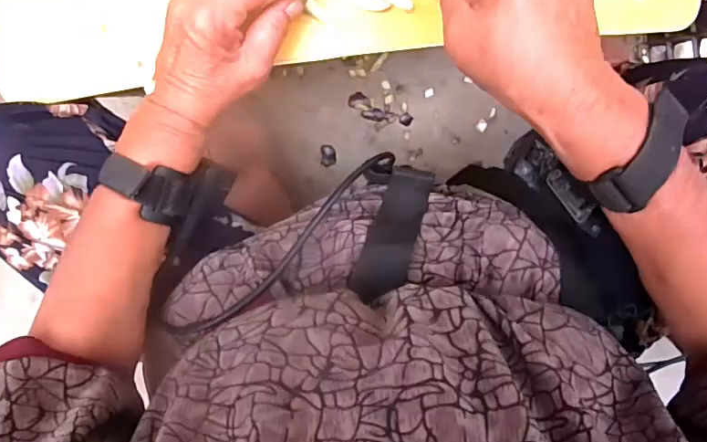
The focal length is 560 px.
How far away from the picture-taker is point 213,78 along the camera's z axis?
1.092ft

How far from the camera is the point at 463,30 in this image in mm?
255

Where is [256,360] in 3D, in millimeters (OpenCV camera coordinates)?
(-47, 68, 266)

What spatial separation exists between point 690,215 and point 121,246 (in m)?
0.317

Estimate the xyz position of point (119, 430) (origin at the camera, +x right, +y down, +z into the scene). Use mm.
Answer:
(-118, 110, 256)

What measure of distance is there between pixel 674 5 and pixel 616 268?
0.715 ft

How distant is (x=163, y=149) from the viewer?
1.095ft

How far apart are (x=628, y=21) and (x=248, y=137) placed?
473 millimetres

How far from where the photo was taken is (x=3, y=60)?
0.410 meters

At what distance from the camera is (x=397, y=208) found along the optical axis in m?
0.394

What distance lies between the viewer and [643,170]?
0.789 feet

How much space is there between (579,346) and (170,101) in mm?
283

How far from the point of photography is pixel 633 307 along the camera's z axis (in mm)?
347

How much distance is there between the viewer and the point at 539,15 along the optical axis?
23.0cm

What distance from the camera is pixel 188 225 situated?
1.295 ft

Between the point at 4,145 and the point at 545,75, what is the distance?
344 millimetres

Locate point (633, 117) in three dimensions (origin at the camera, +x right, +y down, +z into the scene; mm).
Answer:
(136, -47, 244)
